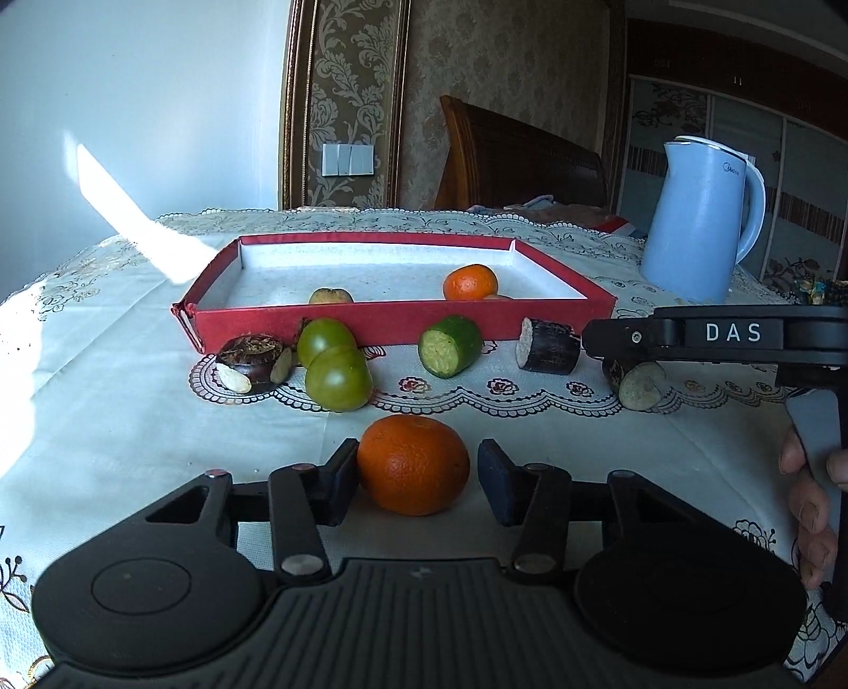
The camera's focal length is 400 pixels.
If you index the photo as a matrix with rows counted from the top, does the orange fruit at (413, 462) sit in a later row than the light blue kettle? yes
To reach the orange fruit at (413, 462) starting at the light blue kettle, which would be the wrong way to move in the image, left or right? right
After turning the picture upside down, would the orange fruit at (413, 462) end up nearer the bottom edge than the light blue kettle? no
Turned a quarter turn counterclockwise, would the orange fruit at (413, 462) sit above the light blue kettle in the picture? no
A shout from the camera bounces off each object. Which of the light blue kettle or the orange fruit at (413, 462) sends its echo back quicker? the orange fruit
